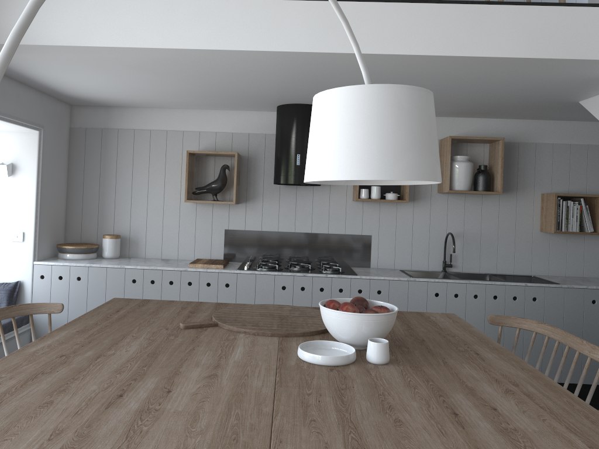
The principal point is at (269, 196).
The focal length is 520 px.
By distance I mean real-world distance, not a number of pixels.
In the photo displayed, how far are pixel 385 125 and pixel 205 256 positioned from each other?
3460 millimetres

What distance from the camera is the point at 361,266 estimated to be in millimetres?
4707

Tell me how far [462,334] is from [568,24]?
1.78 metres

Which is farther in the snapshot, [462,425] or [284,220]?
[284,220]

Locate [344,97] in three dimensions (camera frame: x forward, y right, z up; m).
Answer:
(1.58, 0.23, 0.30)

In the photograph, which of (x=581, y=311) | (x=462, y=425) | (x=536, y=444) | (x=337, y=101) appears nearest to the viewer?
(x=536, y=444)

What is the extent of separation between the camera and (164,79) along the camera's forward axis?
11.9ft

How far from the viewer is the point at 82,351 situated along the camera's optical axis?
73.4 inches

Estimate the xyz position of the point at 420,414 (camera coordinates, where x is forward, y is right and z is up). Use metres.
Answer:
(1.42, 0.41, -0.60)

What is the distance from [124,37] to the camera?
2.89 metres

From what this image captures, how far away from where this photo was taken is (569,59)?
9.23 ft

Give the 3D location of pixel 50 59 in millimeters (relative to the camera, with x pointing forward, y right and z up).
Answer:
(3231, -1372, 856)

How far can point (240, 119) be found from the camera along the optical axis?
15.7 feet

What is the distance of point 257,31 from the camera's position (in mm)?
2865

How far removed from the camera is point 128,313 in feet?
8.24

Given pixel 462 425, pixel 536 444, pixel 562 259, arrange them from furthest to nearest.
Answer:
pixel 562 259 → pixel 462 425 → pixel 536 444

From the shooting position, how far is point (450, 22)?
282 centimetres

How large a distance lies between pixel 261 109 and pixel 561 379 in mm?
3317

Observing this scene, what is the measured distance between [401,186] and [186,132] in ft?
6.66

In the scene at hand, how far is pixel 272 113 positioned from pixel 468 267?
2.27m

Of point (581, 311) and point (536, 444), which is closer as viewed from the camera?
point (536, 444)

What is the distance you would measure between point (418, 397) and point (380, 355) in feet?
0.98

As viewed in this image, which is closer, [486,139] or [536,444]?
[536,444]
